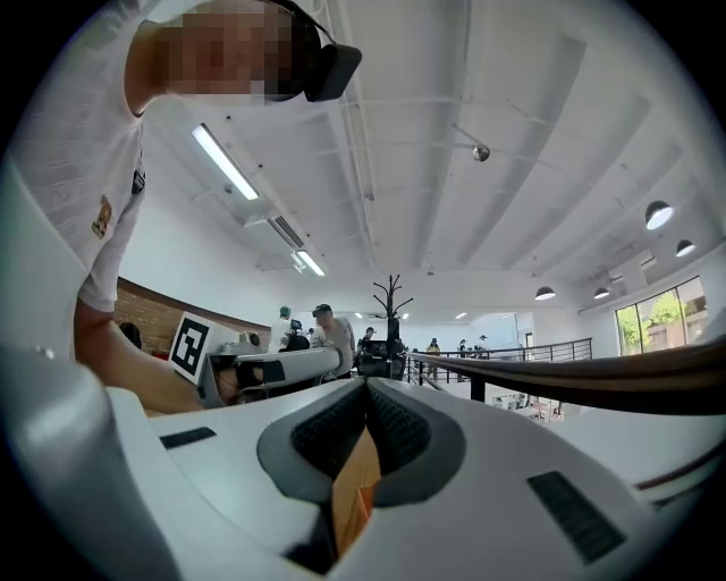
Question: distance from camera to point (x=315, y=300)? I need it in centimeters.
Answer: Depth: 589.4 centimeters.

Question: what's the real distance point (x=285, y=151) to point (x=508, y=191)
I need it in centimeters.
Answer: Just about 434.0 centimeters.

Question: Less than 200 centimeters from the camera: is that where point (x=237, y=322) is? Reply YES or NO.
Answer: NO

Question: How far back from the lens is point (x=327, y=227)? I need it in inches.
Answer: Looks like 158.2 inches.

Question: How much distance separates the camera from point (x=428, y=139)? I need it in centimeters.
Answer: Its depth is about 204.7 centimeters.

